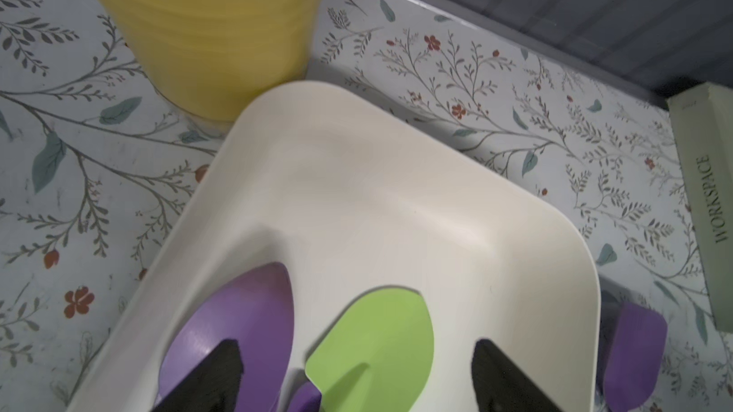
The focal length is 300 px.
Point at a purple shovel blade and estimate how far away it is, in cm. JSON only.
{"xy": [635, 356], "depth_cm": 27.0}
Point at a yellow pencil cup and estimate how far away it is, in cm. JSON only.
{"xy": [212, 21], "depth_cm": 11.6}
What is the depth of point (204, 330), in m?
0.188
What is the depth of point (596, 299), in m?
0.219
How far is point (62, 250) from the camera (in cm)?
19.5
